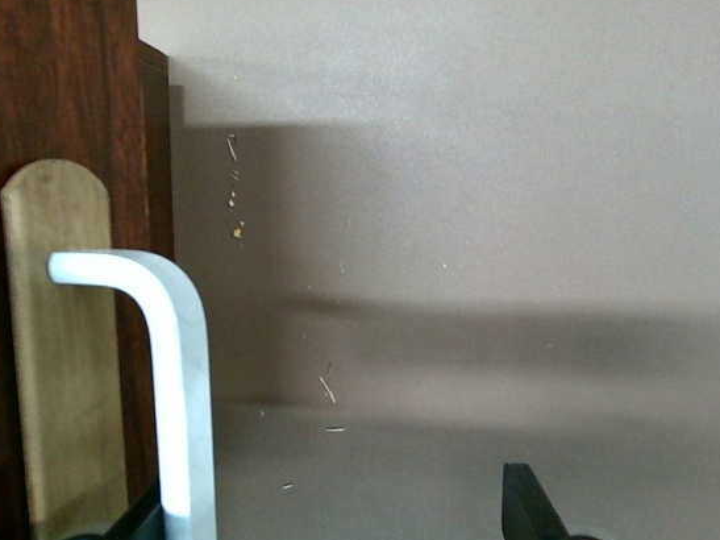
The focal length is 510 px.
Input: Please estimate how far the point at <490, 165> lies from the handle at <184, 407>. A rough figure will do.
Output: Approximately 193 millimetres
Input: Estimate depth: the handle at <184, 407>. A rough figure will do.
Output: Approximately 123 millimetres
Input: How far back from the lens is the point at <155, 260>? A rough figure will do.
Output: Approximately 129 millimetres
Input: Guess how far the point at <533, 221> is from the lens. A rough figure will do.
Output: Approximately 256 millimetres
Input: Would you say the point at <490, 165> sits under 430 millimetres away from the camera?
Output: Yes
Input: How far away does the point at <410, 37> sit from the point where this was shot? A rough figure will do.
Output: Approximately 257 millimetres
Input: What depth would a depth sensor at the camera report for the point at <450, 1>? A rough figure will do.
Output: Approximately 251 millimetres
